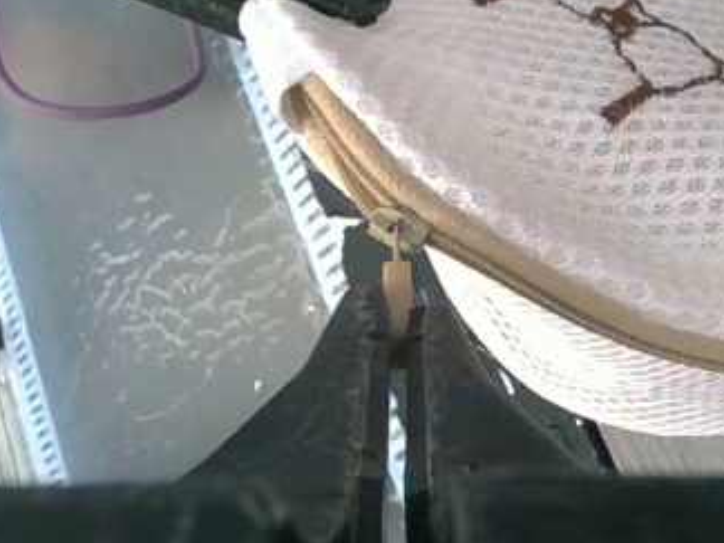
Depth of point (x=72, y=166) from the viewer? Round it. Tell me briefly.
Approximately 30 inches.
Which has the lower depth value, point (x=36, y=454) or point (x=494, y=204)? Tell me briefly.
Point (x=494, y=204), by the look of it.
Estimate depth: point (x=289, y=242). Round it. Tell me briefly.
Around 23 inches.
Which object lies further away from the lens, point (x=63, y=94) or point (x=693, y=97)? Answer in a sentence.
I think point (x=63, y=94).
